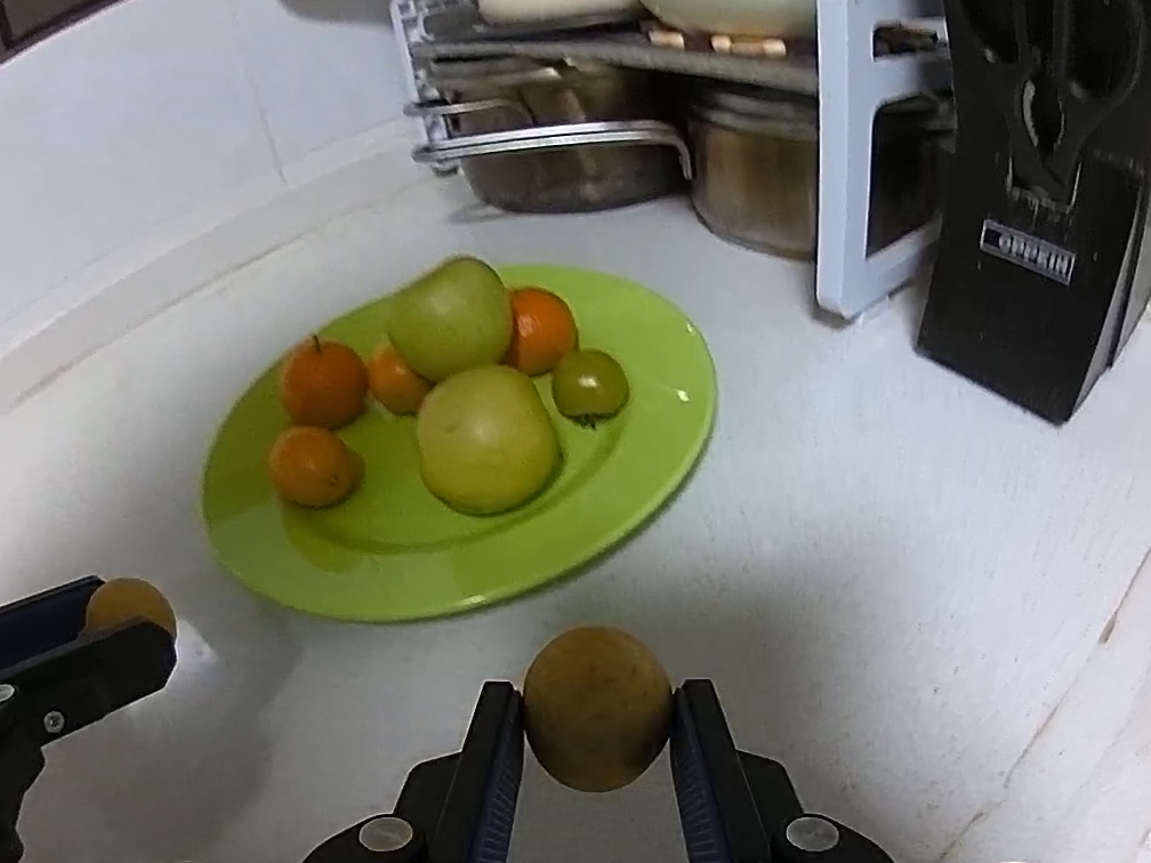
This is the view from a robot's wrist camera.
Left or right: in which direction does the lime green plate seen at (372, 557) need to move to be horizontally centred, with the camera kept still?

right

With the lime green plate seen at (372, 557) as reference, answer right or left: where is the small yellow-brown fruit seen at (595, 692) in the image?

right

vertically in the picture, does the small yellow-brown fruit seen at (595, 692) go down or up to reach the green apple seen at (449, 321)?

up

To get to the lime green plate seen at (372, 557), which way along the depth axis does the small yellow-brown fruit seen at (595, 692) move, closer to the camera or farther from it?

farther

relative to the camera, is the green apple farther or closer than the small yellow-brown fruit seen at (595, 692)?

farther

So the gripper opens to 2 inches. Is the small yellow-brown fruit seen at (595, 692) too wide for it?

no

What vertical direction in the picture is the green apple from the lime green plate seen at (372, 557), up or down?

up

